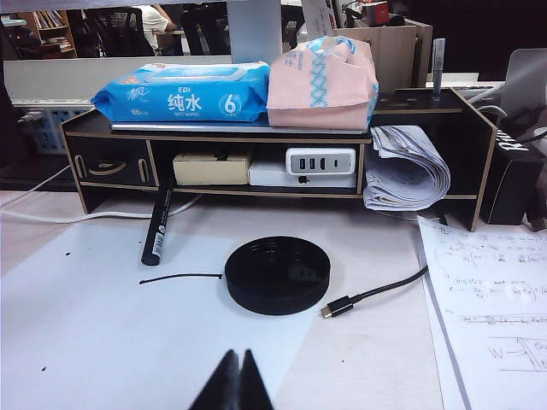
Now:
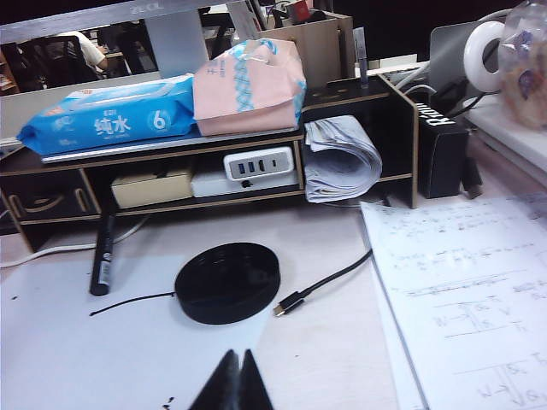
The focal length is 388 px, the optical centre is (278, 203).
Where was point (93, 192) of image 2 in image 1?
[154, 165]
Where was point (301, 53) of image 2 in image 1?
[374, 56]
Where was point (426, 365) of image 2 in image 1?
[478, 395]
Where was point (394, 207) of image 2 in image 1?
[451, 226]
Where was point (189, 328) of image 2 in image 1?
[234, 313]
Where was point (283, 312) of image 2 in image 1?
[330, 314]
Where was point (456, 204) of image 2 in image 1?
[518, 234]
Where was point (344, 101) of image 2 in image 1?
[414, 110]
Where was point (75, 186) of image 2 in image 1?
[139, 156]
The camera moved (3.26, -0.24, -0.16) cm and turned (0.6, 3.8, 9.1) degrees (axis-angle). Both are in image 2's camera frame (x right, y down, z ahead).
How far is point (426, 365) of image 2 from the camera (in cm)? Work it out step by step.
In image 1: (478, 395)
Lens distortion: small
Without the rotation = (478, 395) rotated by (-0.6, -3.8, -9.1) degrees = (474, 362)
Shift in x = 474 - 426 = 48 px
Pixels from centre = 474 - 278 = 196 px
Depth = (focal length * move right - pixels from centre * move ahead) / shift = (388 * 3.26 - 196 * (-0.16)) / 48 = (1264.88 - (-31.36)) / 48 = 1296.24 / 48 = 27.0 cm
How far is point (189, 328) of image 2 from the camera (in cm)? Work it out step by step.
In image 1: (234, 313)
Lens distortion: small
Without the rotation = (234, 313) rotated by (-0.6, -3.8, -9.1) degrees = (226, 326)
Shift in x = 226 - 189 = 37 px
Pixels from centre = 226 - 278 = -52 px
Depth = (focal length * move right - pixels from centre * move ahead) / shift = (388 * 3.26 - (-52) * (-0.16)) / 37 = (1264.88 - 8.32) / 37 = 1256.56 / 37 = 34.0 cm
